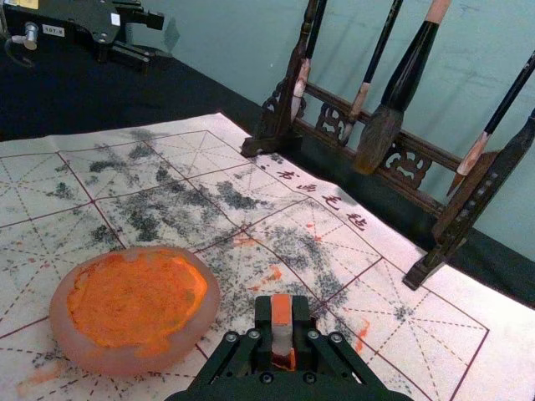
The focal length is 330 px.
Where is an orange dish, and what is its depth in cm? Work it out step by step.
Position in the image: (132, 309)
Opposite edges: (52, 324), (219, 296)
Size in the image = √((219 - 52)² + (324 - 296)²) = 169 px
Actual size ≈ 9.7 cm
Distance = focal length · actual size / size in the image = 330 · 9.7 / 169 = 18.9 cm
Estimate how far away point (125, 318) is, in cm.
18.7
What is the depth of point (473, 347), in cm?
25.0
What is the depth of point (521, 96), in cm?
34.2
